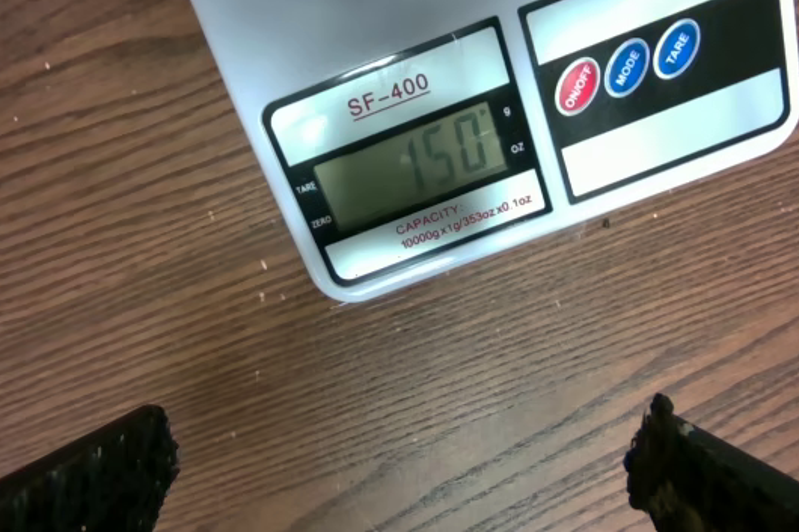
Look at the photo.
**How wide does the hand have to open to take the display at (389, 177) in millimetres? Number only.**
20

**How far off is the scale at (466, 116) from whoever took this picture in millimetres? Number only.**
135

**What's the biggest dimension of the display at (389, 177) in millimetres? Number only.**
51

